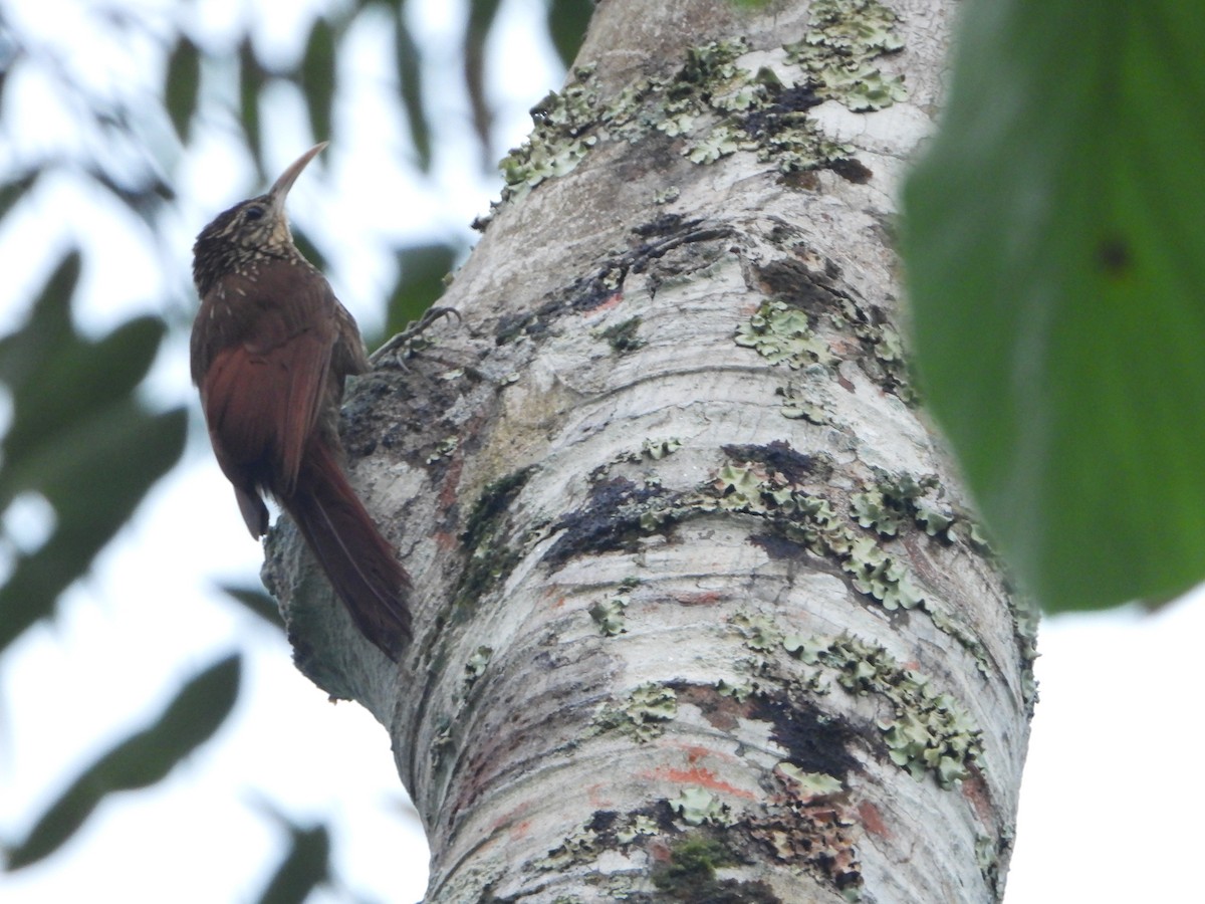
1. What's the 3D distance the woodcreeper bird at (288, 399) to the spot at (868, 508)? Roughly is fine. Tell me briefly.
298 mm or so.
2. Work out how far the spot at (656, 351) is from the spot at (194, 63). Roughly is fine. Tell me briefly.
Around 301 mm, point to point.
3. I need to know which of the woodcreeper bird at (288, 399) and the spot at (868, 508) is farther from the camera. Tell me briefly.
The woodcreeper bird at (288, 399) is the more distant one.
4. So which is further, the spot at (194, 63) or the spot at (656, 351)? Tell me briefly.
I'd go with the spot at (194, 63).
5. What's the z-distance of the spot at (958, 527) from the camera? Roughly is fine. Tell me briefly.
579 mm, roughly.
